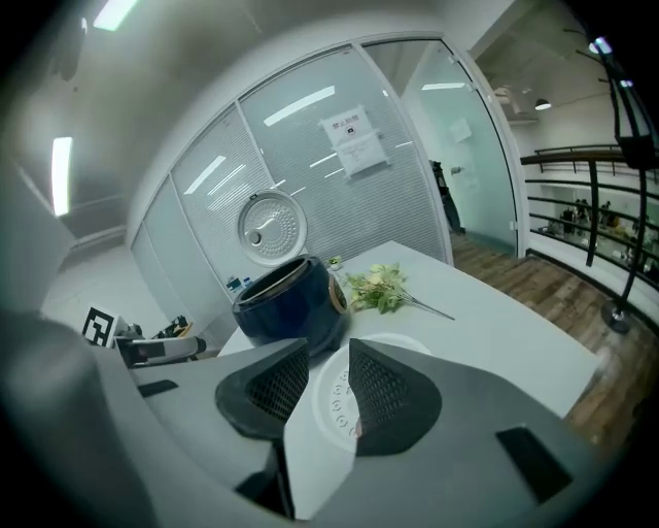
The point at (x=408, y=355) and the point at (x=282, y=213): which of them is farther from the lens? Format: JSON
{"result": "point at (x=282, y=213)"}

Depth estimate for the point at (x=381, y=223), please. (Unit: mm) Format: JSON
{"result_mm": 1127}

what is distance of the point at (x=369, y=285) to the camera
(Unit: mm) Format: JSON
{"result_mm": 468}

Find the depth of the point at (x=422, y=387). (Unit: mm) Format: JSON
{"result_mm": 47}

